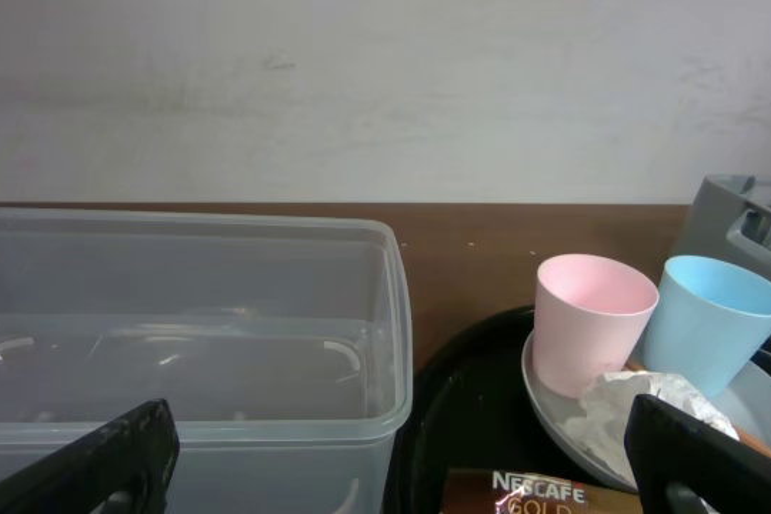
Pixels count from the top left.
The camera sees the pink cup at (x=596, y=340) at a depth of 30 centimeters.
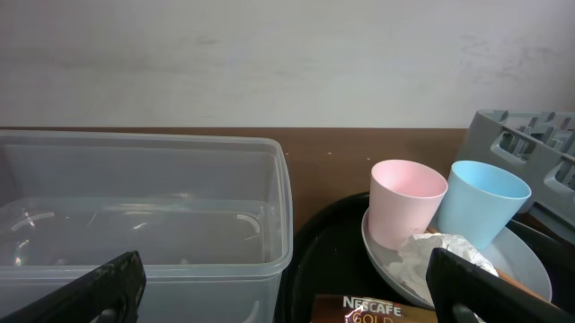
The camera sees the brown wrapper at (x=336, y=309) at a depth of 26 centimeters.
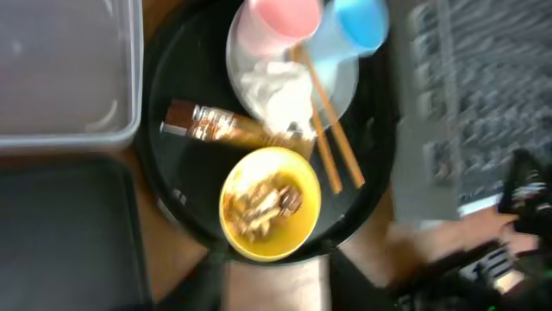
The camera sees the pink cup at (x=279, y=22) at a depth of 29 centimeters.
